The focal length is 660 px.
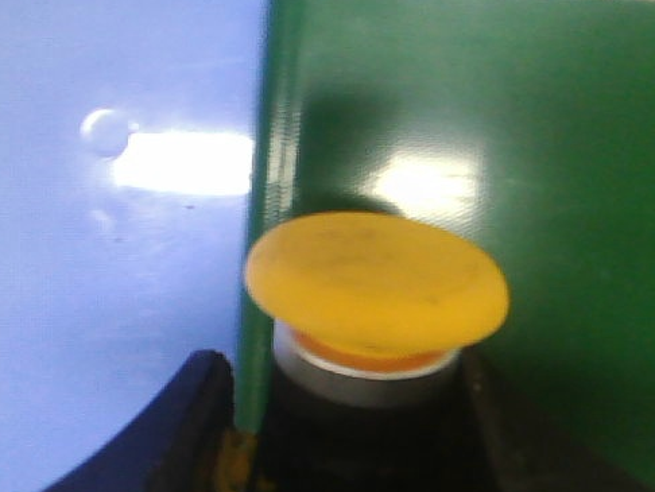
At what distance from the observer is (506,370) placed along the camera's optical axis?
0.161 m

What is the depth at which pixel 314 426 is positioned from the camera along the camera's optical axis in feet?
0.343

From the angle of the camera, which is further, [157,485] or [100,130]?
[100,130]

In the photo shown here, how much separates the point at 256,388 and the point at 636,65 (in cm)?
11.8

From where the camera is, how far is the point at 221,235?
22.1 cm

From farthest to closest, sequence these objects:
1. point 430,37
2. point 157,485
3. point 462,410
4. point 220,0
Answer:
point 220,0 → point 430,37 → point 462,410 → point 157,485

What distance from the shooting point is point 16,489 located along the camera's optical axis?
0.230m

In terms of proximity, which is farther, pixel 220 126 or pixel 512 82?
pixel 220 126

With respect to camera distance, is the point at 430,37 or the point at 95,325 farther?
the point at 95,325

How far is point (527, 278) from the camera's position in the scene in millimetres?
158

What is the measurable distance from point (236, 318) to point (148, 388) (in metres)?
0.039

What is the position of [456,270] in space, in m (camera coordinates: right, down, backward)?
(0.022, 0.004, -0.113)

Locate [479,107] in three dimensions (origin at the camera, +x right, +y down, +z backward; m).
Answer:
(0.035, -0.032, -0.153)

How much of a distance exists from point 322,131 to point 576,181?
61 millimetres

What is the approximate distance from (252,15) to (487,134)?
0.097m

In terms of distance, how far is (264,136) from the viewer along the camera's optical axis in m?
0.159

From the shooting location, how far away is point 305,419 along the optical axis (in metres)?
0.105

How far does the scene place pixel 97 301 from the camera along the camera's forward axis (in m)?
0.223

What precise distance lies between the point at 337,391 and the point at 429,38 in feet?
0.289

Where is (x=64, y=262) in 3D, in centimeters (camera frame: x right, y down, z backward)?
(-8.7, 0.5, -22.1)

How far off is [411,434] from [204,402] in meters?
0.033

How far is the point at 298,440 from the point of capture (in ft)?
0.345

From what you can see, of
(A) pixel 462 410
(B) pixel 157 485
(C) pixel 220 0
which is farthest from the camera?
(C) pixel 220 0
